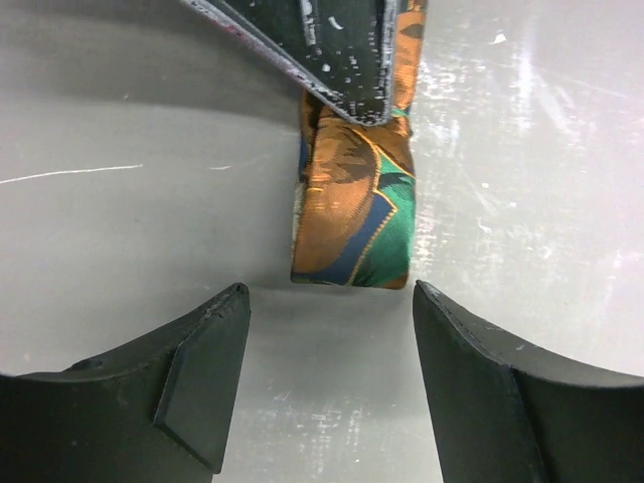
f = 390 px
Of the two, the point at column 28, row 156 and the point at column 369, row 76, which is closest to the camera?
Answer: the point at column 369, row 76
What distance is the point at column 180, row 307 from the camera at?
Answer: roughly 6.0 in
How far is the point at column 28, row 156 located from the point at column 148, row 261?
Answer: roughly 2.2 in
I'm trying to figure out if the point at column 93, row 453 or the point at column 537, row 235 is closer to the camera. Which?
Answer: the point at column 93, row 453
